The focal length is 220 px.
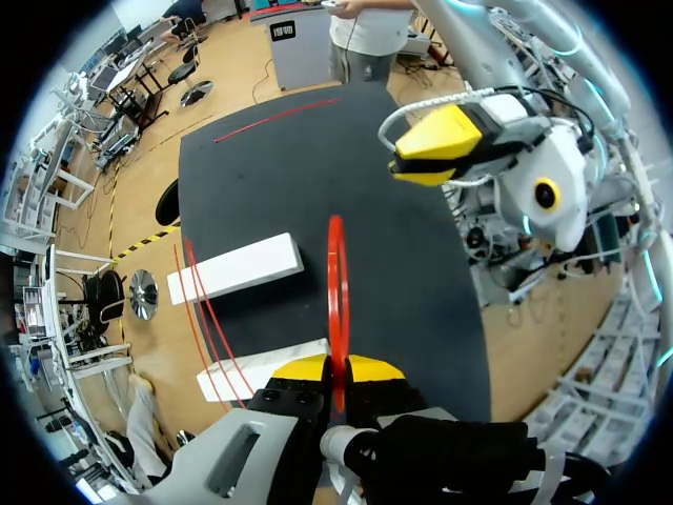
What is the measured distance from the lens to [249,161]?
1.661 ft

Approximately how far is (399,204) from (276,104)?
474 mm

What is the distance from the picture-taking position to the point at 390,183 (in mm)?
518

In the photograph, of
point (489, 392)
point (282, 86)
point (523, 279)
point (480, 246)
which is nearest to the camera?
point (489, 392)

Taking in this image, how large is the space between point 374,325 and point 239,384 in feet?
1.03

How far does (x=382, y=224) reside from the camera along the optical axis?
506 mm

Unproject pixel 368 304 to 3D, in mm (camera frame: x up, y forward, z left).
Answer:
(-98, 486, -60)

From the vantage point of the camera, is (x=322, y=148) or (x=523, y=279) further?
(x=523, y=279)

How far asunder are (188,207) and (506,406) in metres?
2.40

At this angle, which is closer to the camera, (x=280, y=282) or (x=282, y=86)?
(x=280, y=282)

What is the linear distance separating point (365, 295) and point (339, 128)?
0.44 metres

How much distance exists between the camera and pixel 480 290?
123.5 centimetres

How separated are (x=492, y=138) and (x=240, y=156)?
1.925 feet

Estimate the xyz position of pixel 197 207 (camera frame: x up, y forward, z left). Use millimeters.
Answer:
(138, 485, 379)

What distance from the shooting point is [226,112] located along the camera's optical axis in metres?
1.37

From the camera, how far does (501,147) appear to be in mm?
107

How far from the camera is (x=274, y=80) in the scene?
4.692ft

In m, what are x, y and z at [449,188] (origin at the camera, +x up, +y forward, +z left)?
(0.422, 1.160, -0.637)

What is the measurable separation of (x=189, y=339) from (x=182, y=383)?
0.39 m

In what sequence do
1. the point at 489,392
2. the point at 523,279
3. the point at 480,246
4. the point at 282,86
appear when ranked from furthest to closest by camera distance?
the point at 282,86 > the point at 480,246 > the point at 523,279 > the point at 489,392

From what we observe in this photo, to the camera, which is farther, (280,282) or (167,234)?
(167,234)

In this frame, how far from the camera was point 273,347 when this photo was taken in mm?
461

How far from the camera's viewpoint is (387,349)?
1.562 ft
